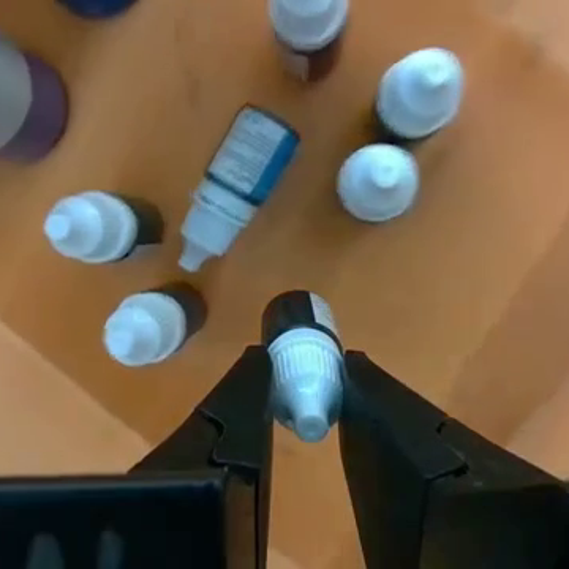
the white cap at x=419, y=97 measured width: 2.1 cm
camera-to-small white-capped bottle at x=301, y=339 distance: 10.2 cm
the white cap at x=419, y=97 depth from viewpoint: 10.6 cm
